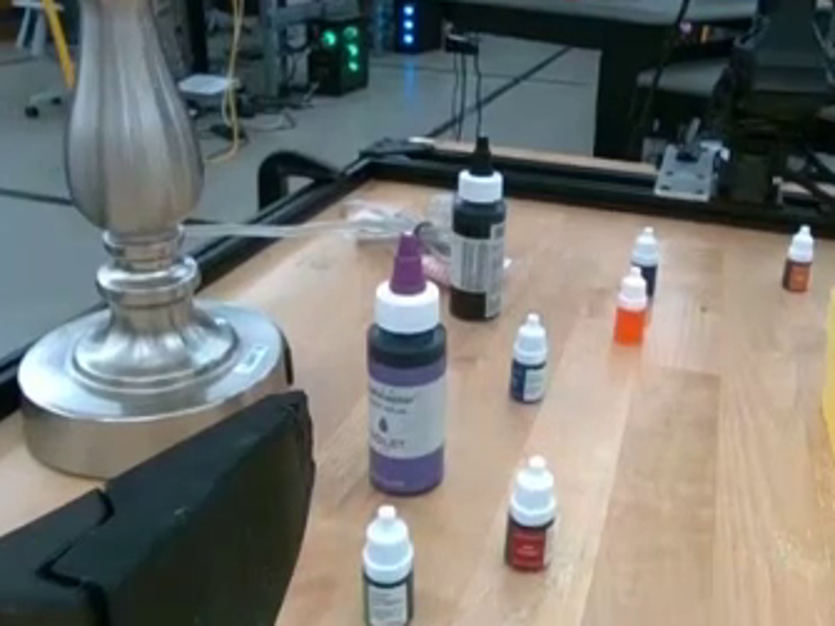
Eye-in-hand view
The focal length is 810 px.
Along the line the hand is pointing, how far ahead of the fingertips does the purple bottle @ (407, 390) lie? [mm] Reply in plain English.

Depth-wise, along the approach, the purple bottle @ (407, 390) lies in front of the fingers by 204 millimeters.

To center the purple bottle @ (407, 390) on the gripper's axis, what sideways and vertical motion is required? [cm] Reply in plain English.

The alignment correction needed for the purple bottle @ (407, 390) in the tool frame is 5.0 centimeters left and 10.9 centimeters down.

